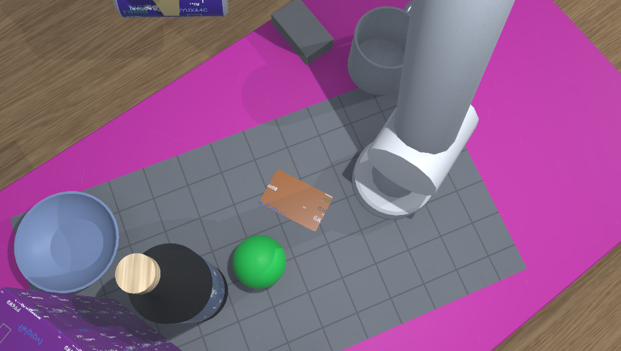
1. The bottle at <172, 284>: less than 30 cm from camera? True or false?
False
2. From the camera, how far is the card at <296, 199>, in cm? Roughly is fine.
About 74 cm
3. Estimate the distance between the camera and the bowl at <66, 242>. I need it in cm. Roughly is fine.
About 71 cm
4. Estimate the depth separation of the point at <505, 31> relative to the point at <145, 324>. I need it in cm. Roughly is fine.
About 14 cm
5. So which is further, the point at <119, 102> or the point at <391, 169>?
The point at <119, 102>
6. Which is nearer in depth, the point at <393, 164> or the ball at <259, 262>?
The point at <393, 164>
7. Depth of the point at <493, 322> from the viewer, in cm? Roughly is fine.
About 71 cm
8. dist the card at <296, 199> to the bottle at <172, 284>, in cm? Roughly is fine.
About 29 cm
